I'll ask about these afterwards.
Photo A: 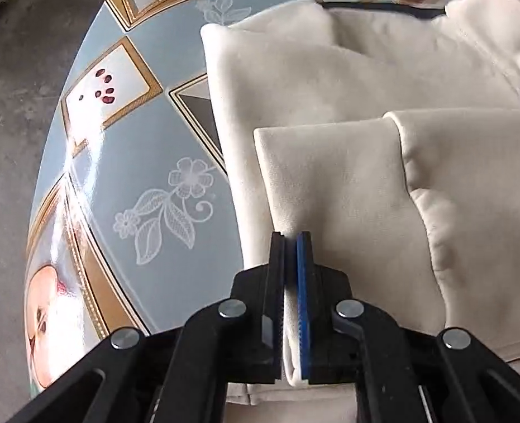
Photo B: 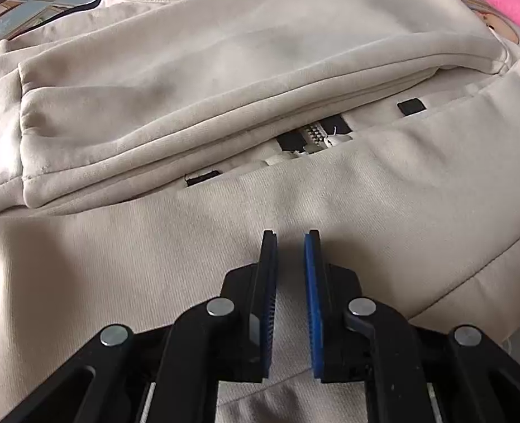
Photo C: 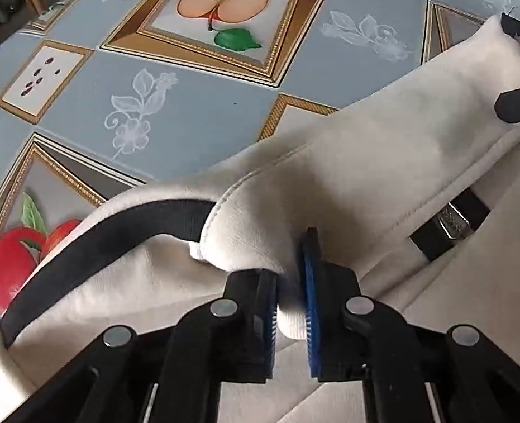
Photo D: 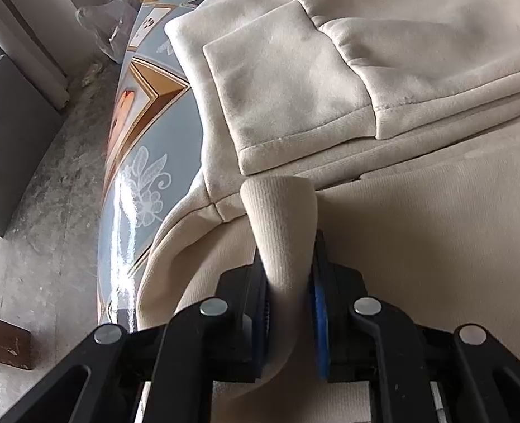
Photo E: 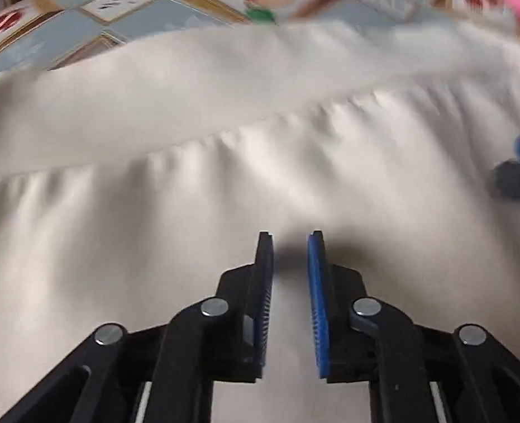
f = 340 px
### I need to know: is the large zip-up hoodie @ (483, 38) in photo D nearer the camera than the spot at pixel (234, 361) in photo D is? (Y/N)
N

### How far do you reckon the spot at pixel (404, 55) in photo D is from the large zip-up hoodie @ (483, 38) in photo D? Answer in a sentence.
They're about 2 in apart.

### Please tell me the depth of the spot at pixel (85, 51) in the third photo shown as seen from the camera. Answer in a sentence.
The depth is 8 in.

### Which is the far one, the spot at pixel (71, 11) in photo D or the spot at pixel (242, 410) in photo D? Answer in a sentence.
The spot at pixel (71, 11) in photo D lies farther out.

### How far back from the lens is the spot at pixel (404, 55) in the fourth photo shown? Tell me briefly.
6 in or so.

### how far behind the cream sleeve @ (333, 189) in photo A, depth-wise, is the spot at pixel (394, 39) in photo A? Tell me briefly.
Close to 2 in.

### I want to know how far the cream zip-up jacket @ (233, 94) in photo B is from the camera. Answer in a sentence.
I'd estimate 6 in.

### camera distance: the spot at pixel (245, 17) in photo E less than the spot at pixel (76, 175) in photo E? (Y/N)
N

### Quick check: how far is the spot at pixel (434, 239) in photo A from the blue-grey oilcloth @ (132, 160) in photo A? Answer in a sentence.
It's about 6 in.

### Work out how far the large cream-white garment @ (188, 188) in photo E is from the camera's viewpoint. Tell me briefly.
6 in, roughly.

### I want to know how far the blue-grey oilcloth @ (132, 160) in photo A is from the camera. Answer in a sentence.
It's 7 in away.

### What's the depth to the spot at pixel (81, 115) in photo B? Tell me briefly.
6 in.

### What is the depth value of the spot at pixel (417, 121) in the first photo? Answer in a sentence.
It's 7 in away.

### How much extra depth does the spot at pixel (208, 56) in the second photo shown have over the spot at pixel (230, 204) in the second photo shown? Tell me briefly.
3 in behind.

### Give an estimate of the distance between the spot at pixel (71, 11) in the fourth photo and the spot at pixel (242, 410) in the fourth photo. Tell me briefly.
Roughly 66 in in a straight line.

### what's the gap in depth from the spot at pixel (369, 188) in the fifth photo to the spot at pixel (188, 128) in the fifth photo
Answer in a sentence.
I'd say 1 in.

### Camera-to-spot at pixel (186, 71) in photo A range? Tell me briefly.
Maybe 8 in.

